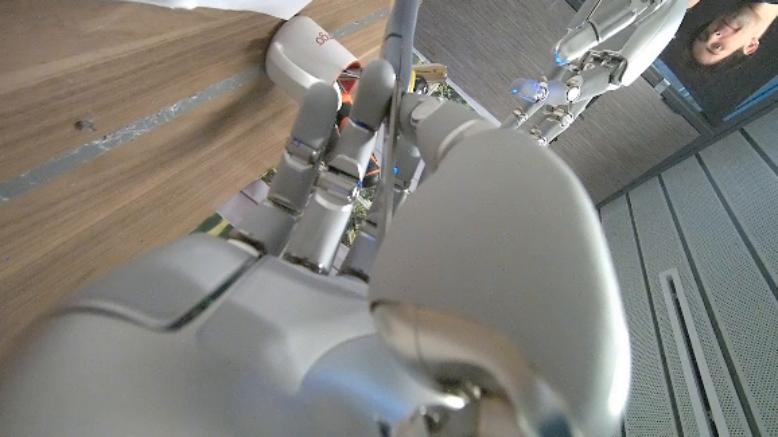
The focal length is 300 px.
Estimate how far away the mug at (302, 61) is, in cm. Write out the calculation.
Real span: about 8.8 cm
Edges: (279, 87), (329, 32)
Apparent span = sqrt((329 - 279)^2 + (87 - 32)^2) = 74 px
Depth = focal length * real span / apparent span = 300 * 8.8 / 74 = 35.7 cm
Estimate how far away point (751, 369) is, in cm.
101.3
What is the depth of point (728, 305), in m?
1.17
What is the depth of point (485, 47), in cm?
184.5
